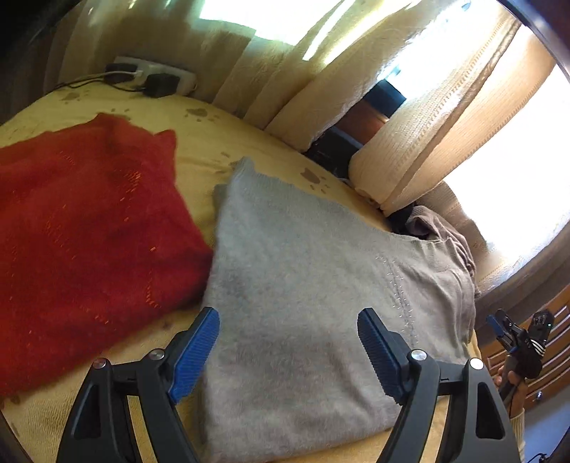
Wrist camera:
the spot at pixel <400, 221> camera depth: 39.6 cm
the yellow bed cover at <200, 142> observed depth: 24.8 cm
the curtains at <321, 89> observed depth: 26.9 cm
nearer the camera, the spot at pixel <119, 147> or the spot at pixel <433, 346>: the spot at pixel <119, 147>
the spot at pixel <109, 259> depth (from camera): 9.5 cm
